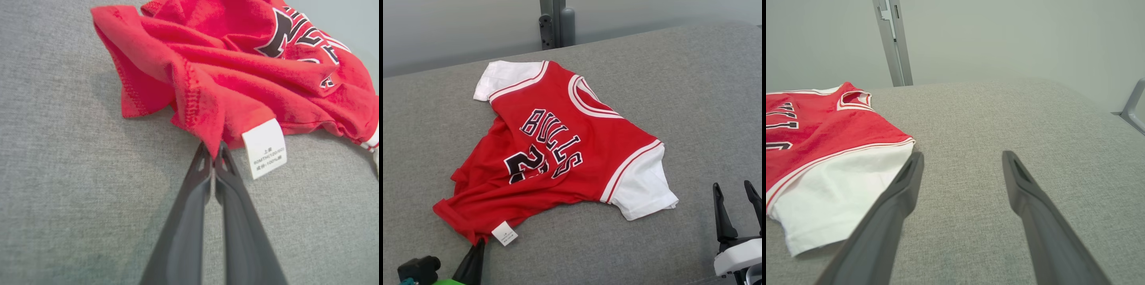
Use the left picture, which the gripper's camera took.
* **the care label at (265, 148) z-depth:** 11.2 centimeters
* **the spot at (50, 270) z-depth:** 9.3 centimeters
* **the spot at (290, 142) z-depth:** 17.0 centimeters
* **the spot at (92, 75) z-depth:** 13.1 centimeters
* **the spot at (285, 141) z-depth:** 16.7 centimeters
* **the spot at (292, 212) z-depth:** 14.7 centimeters
